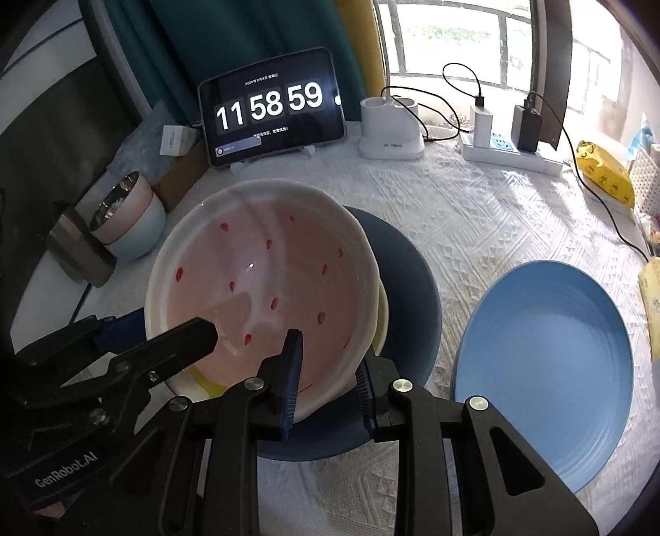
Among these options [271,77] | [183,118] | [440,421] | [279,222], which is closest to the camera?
[440,421]

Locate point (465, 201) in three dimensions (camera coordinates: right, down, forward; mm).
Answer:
(168, -83, 268)

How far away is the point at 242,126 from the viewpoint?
1.217 feet

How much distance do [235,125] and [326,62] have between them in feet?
0.626

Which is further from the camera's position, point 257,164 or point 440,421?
point 257,164

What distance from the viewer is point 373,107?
0.322m

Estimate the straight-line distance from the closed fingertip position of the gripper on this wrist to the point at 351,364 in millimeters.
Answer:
39

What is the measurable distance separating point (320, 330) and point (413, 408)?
0.080 meters

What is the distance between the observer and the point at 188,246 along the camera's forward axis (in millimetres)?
133

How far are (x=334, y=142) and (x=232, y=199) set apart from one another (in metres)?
0.321

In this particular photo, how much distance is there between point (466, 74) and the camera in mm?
1193

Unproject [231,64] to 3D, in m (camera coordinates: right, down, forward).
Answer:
(-0.180, -0.388, 0.338)

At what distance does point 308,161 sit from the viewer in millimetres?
374

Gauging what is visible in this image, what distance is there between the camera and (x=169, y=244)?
123mm

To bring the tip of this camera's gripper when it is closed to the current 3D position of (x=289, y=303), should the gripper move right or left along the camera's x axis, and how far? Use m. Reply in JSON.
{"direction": "left", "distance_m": 0.024}

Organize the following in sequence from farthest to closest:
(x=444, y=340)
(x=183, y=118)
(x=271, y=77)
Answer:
(x=183, y=118), (x=271, y=77), (x=444, y=340)

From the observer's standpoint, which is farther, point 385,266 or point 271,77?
point 271,77

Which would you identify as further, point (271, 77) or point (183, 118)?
point (183, 118)

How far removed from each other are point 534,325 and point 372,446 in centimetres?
16.4

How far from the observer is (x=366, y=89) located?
35.7cm

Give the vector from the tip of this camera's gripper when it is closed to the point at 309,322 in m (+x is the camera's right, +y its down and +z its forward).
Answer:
(-0.011, -0.006, 0.016)

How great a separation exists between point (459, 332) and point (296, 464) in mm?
169

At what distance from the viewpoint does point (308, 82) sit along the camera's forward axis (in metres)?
0.332

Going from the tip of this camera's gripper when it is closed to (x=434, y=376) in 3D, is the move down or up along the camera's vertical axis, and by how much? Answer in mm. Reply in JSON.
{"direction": "down", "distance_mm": 46}

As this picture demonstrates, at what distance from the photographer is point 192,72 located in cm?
36.6

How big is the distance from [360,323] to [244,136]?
1.339 feet

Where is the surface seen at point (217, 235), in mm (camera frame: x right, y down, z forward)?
(-65, -21, 141)
